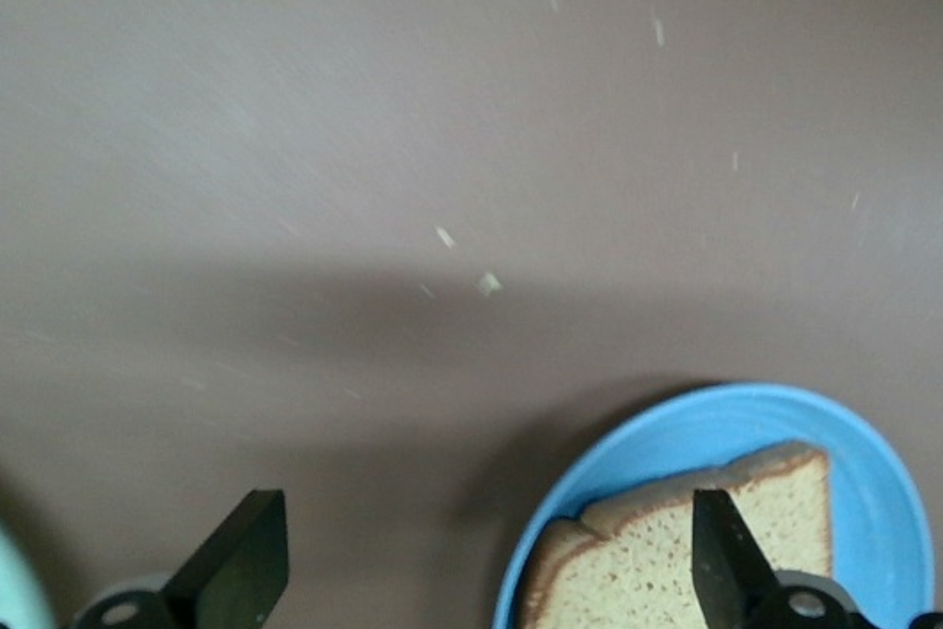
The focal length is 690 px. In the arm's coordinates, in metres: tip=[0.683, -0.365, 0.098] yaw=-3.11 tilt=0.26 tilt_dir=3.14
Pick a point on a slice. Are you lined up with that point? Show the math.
Slice: pixel (606, 590)
Spot straight below the gripper: (437, 378)
Offset right in the image ~ 0.060 m
Offset up in the image ~ -0.083 m
Image right, in the arm's axes = (cos(yaw), sin(yaw)) = (cos(-3.11), sin(-3.11)) = (-1.000, -0.032)
Image up, in the arm's axes = (-sin(yaw), cos(yaw)) = (0.032, -1.000)
Move = offset right * image right + offset up * image up = 0.060 * (-1.000, -0.032) + (-0.083) * (0.032, -1.000) = (-0.063, 0.081) m
New position = tip + move = (0.683, -0.365) + (-0.063, 0.081) = (0.620, -0.284) m
Distance to move = sqrt((-0.063)**2 + 0.081**2) = 0.103 m
Lined up (within 0.02 m)? 0.103 >= 0.02, so no
